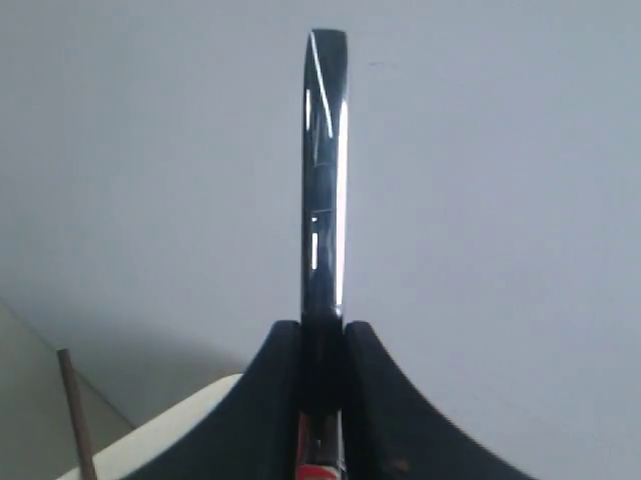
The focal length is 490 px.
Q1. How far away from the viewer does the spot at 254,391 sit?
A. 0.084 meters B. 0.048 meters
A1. A.

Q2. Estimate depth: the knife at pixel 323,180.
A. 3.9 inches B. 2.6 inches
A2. A.

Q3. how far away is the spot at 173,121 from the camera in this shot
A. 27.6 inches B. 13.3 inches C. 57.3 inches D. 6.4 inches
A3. B.

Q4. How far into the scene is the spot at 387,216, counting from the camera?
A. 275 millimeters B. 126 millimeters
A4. A.

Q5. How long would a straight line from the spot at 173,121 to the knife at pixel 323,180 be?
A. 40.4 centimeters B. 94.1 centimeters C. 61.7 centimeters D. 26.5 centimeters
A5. D.

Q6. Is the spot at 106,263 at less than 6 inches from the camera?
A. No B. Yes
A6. A.

